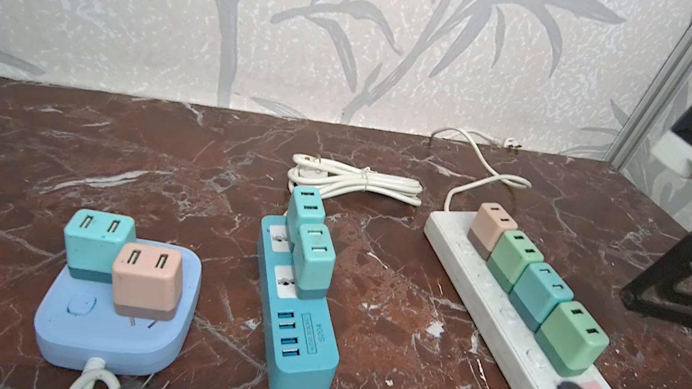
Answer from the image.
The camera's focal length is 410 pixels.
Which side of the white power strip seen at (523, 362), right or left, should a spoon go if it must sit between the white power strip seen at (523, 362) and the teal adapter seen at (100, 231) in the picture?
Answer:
left
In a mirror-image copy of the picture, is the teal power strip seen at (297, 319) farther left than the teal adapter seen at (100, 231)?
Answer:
yes
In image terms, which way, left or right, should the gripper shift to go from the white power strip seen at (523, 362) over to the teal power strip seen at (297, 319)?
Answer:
left
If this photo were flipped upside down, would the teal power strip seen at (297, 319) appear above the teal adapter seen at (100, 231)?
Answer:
yes
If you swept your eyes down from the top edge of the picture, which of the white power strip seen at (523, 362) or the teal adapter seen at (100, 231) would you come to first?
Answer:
the teal adapter
